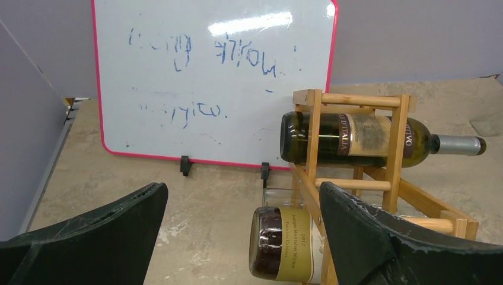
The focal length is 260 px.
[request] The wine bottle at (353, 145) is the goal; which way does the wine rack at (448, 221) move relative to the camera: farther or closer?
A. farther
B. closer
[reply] A.
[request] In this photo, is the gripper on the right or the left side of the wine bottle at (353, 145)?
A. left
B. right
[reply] A.
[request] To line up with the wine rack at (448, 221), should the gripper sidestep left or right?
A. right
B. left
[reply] A.
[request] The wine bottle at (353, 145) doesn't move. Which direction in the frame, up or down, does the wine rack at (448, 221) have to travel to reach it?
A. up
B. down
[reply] A.
